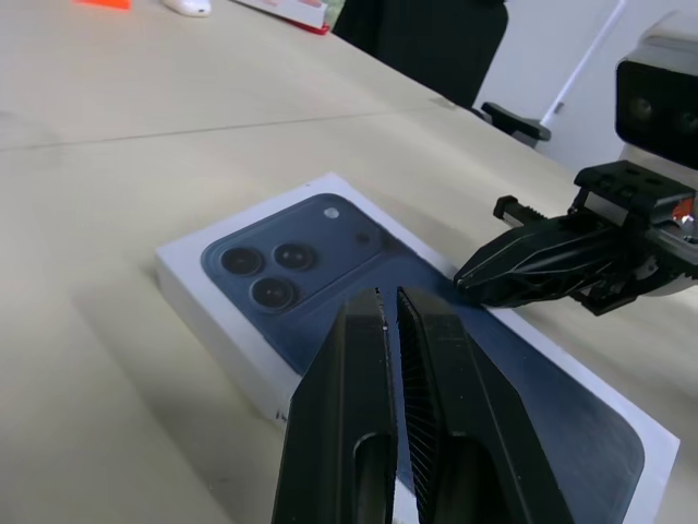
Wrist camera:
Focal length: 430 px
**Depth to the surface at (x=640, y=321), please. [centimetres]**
31 centimetres

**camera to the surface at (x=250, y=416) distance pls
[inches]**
6 inches

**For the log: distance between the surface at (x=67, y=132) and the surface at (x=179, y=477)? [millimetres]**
197 millimetres

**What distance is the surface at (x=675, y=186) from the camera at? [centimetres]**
17 centimetres

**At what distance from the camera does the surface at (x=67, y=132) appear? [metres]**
0.23 metres

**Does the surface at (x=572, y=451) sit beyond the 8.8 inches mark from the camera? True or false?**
false

